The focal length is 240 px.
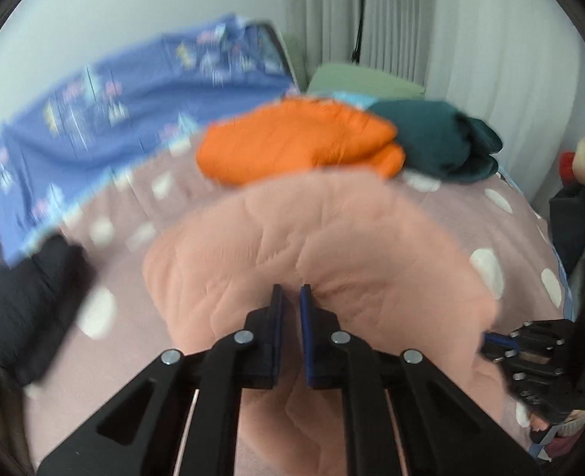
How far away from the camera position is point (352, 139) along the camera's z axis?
0.306 m

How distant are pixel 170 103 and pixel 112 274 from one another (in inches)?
29.23

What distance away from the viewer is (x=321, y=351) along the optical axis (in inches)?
2.98

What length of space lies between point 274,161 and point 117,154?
2.281ft

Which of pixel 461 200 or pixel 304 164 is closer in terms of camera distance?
pixel 304 164

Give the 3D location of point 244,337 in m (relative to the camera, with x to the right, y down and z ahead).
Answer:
(-0.017, 0.035, 0.077)

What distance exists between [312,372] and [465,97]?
1.120 meters

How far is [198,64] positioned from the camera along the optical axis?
703 millimetres

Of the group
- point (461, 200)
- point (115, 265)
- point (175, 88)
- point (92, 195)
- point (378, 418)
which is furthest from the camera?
point (175, 88)

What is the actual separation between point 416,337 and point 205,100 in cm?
97.8

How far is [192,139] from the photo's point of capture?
0.645m

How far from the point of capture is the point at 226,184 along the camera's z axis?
40.0cm

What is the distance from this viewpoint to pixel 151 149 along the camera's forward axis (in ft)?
2.224

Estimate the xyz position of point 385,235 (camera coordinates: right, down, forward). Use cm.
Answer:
(6.3, -0.2, 15.0)

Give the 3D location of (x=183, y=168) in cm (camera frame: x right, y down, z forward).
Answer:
(-27.3, -17.4, 53.1)

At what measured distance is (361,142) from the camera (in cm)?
31.1

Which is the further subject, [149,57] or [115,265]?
[149,57]

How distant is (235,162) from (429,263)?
1.013 ft

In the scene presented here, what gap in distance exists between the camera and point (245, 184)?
348 mm

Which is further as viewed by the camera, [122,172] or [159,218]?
[122,172]

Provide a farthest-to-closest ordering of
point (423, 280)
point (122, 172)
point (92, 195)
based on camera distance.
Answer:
1. point (122, 172)
2. point (92, 195)
3. point (423, 280)

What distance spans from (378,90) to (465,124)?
67.6cm

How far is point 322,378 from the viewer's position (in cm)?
6.6
